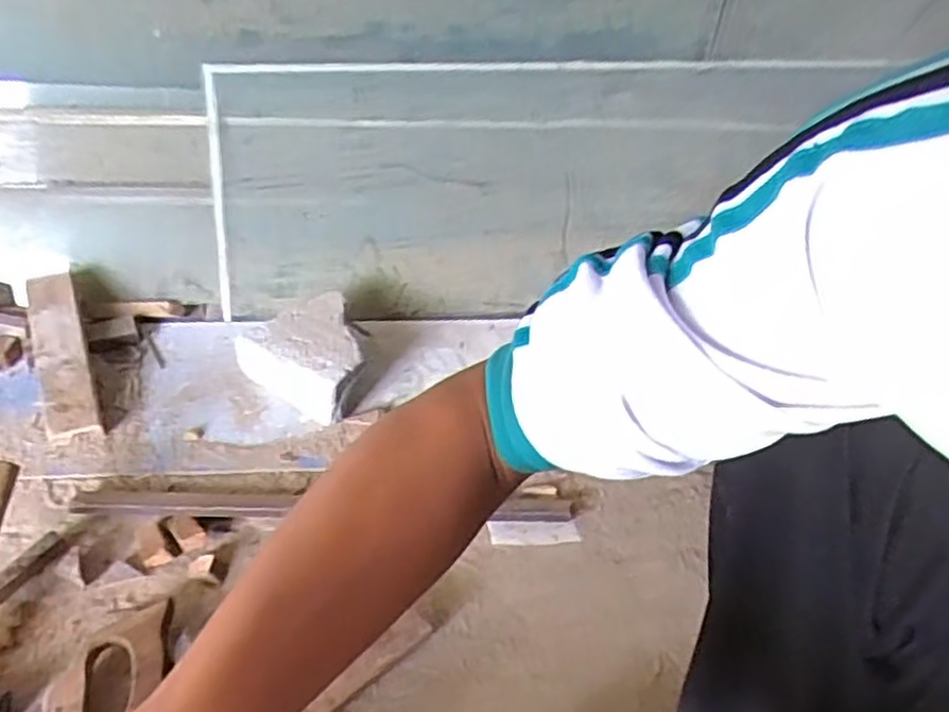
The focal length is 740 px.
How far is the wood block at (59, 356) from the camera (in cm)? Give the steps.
Opposite edges: (45, 275), (76, 435)
Real span ≈ 17.7 cm
Span in pixels = √((76 - 45)² + (435 - 275)²) = 163 px
Depth = focal length × real span / span in pixels = 740 × 17.7 / 163 = 80.4 cm
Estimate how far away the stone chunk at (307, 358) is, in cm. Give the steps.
Opposite edges: (256, 384), (360, 330)
Real span ≈ 13.2 cm
Span in pixels = √((360 - 256)² + (384 - 330)²) = 117 px
Depth = focal length × real span / span in pixels = 740 × 13.2 / 117 = 83.5 cm
